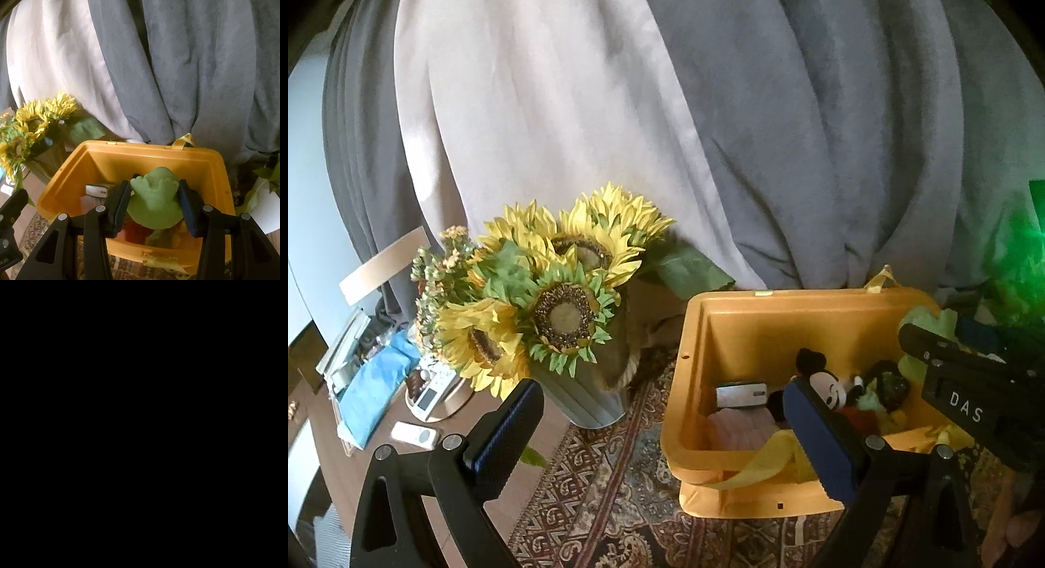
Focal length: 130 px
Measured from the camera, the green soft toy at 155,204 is 0.10 metres away.
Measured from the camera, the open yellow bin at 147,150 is 0.25 metres away.
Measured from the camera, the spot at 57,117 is 0.24 metres away.
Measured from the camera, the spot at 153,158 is 0.25 metres away.
